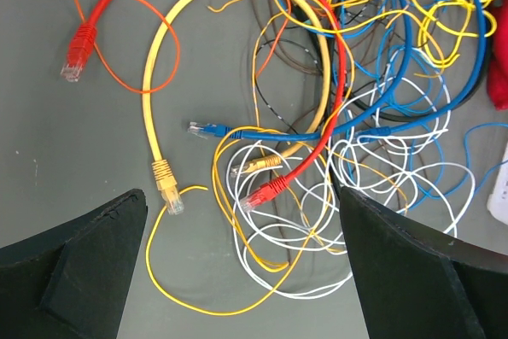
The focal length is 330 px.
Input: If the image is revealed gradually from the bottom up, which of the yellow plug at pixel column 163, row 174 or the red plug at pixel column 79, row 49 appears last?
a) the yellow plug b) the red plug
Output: b
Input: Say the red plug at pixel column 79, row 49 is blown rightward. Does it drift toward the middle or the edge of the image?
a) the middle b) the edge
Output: a
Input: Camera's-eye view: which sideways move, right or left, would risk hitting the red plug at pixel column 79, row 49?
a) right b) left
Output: b
